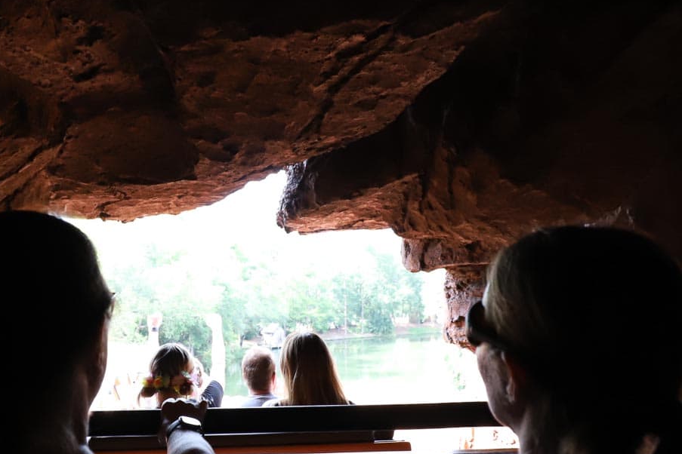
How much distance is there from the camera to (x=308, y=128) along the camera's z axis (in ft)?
8.49

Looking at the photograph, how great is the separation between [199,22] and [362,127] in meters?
0.95

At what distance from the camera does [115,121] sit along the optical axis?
2.49 metres

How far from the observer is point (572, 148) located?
310 cm

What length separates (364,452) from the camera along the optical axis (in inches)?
85.3

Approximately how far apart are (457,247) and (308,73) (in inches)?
96.1

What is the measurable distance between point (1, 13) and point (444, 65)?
4.34 ft

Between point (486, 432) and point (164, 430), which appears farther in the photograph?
point (486, 432)

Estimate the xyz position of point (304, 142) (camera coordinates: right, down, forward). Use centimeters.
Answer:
(-14, -32, 269)

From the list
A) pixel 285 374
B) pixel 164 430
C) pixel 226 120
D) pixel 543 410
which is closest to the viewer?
pixel 543 410

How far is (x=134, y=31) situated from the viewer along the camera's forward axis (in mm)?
2092

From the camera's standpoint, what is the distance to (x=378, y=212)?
3990mm

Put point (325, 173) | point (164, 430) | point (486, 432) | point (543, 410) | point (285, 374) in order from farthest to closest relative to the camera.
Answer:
point (486, 432)
point (325, 173)
point (285, 374)
point (164, 430)
point (543, 410)

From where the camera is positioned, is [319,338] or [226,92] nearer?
[226,92]

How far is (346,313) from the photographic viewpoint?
25.3ft

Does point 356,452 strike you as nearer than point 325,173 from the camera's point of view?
Yes

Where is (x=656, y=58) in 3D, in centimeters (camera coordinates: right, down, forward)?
(115, -62, 291)

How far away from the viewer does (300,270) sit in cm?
859

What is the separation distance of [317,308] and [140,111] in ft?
18.8

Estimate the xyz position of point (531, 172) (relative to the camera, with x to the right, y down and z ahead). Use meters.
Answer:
(0.78, -0.22, 3.16)

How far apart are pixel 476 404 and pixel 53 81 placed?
1.66 meters

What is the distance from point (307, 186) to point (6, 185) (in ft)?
5.66

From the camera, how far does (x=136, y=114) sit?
2.49 meters
